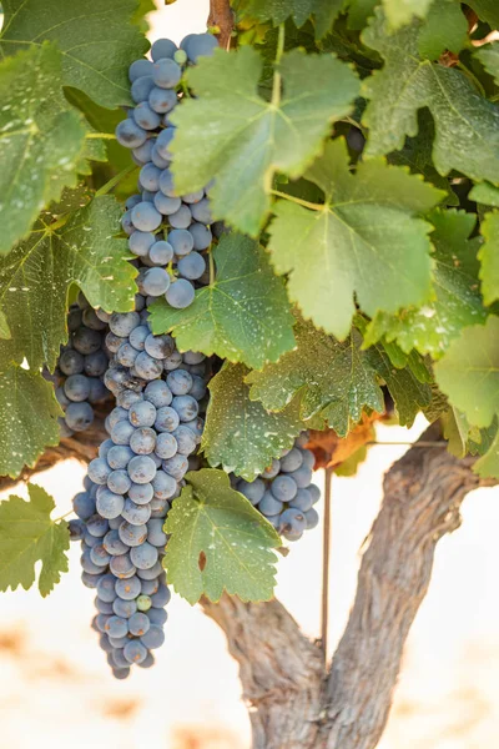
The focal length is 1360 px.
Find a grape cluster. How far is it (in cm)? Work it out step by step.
Position in the image: (137, 486)
Endpoints: (119, 677), (141, 298)
Size in the image = sqrt((141 - 119)^2 + (677 - 298)^2) = 380 px
Real size: about 20.5 cm
Depth = focal length * real size / size in the image = 1360 * 20.5 / 380 = 73.4 cm
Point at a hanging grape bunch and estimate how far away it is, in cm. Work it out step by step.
Position in the image: (156, 199)
Endpoints: (159, 41), (169, 303)
Size in the image = sqrt((169 - 159)^2 + (303 - 41)^2) = 262 px
Real size: about 13.3 cm
Depth = focal length * real size / size in the image = 1360 * 13.3 / 262 = 69.0 cm
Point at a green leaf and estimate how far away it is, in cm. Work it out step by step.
Position in the image: (356, 241)
Endpoints: (316, 323), (393, 166)
Size in the image = sqrt((393 - 316)^2 + (323 - 166)^2) = 175 px
Real size: about 8.2 cm
Depth = focal length * real size / size in the image = 1360 * 8.2 / 175 = 63.7 cm
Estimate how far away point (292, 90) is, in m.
0.60
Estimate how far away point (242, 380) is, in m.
0.75
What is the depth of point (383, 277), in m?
0.63
